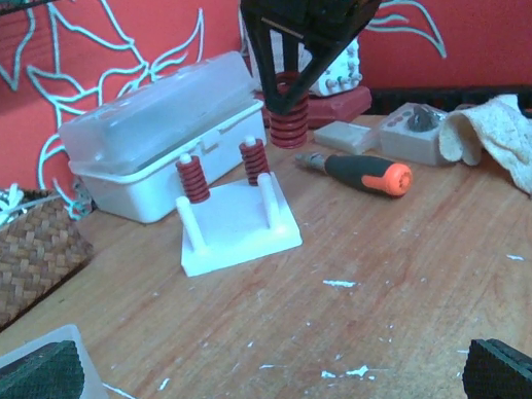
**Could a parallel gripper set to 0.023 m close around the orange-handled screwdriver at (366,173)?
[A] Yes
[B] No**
B

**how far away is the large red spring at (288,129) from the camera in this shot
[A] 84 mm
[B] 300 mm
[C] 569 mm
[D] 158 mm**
B

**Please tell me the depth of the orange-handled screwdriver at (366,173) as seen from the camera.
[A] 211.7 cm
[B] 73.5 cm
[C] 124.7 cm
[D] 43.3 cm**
D

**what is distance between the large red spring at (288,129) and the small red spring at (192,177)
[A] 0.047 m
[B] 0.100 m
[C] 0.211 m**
C

